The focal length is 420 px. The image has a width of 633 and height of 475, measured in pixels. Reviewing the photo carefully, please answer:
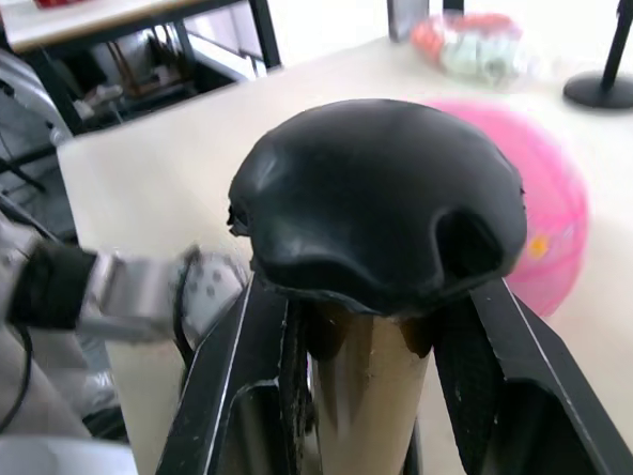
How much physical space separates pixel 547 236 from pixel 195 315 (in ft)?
0.75

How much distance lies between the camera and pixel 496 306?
0.224 feet

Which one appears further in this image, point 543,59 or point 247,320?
point 543,59

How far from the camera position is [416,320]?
7.4cm

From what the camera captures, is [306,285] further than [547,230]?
No

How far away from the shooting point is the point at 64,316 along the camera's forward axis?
28.4 cm

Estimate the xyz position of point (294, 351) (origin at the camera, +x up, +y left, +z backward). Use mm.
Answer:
(-19, 4, -71)

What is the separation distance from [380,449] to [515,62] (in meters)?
0.65

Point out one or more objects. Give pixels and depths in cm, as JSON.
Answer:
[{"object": "black knob handle", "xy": [377, 195], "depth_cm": 5.7}]

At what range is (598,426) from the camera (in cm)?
5.6

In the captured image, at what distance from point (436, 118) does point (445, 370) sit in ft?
0.16

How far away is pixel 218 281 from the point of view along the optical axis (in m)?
0.29

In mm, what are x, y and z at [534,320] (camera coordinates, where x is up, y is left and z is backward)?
(-13, -35, -66)

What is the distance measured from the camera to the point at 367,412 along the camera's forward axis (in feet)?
0.29

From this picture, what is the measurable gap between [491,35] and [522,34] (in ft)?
0.14

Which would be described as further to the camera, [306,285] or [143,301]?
[143,301]

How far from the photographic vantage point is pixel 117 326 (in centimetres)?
29.5

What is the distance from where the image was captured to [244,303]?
0.07 meters
